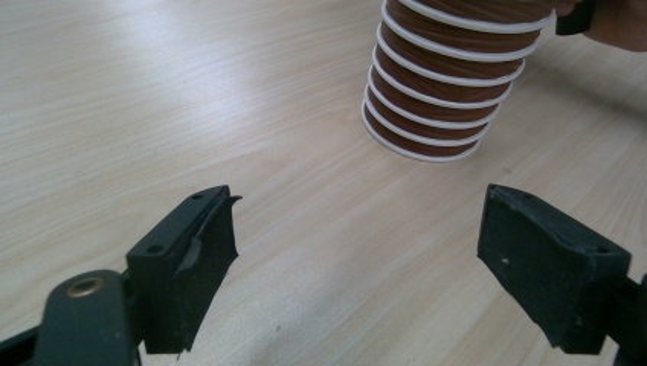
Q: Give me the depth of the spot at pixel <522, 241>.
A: Approximately 8.0 cm.
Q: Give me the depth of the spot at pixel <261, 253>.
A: Approximately 16.6 cm.
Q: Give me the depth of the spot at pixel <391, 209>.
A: Approximately 19.0 cm.
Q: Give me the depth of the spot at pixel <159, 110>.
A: Approximately 22.9 cm.
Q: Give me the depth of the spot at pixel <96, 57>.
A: Approximately 26.5 cm.
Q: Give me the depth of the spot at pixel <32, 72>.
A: Approximately 24.5 cm.
